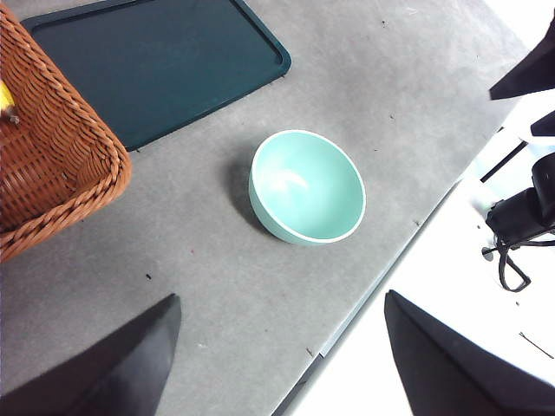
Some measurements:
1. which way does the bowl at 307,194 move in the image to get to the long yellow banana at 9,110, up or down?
up
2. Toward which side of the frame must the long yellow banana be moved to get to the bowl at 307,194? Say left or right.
right
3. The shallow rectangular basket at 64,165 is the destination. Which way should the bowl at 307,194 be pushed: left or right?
left
